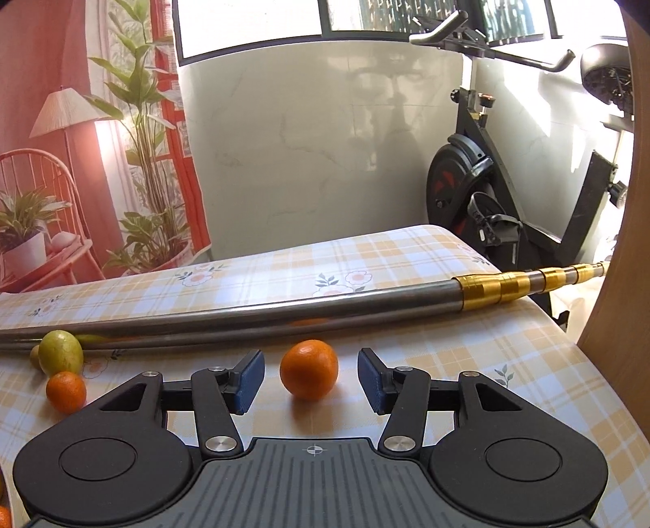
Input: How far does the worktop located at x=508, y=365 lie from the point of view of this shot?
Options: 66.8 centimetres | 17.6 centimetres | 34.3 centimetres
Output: 17.6 centimetres
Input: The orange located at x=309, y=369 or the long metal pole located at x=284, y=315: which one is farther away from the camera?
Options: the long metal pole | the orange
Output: the long metal pole
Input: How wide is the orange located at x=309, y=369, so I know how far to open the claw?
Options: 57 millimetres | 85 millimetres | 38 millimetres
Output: 38 millimetres
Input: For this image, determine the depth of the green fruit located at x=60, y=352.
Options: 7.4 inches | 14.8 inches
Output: 7.4 inches
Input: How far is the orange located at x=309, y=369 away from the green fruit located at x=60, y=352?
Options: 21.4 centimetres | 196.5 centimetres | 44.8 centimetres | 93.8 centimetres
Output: 21.4 centimetres
